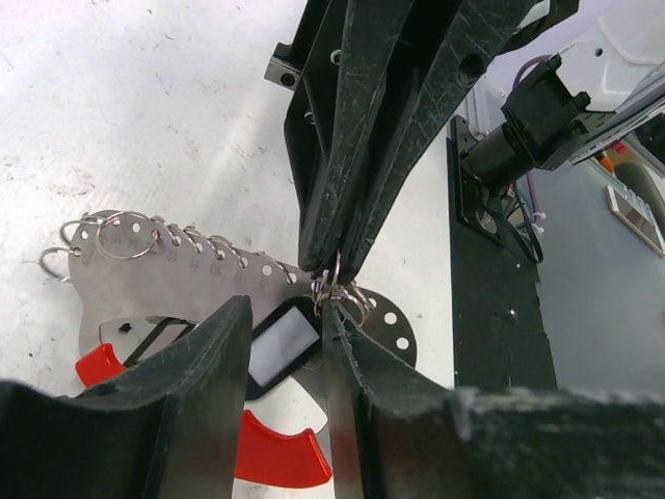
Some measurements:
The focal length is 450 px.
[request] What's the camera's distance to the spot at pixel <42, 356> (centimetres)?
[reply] 19.8 centimetres
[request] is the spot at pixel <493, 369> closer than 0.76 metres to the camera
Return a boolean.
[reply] true
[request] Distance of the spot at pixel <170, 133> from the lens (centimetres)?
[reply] 31.1 centimetres
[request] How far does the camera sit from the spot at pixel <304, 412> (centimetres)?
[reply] 26.6 centimetres
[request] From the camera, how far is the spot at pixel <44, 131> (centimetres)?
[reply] 25.4 centimetres
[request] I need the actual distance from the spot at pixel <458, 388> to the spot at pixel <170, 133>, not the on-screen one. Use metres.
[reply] 0.288 metres
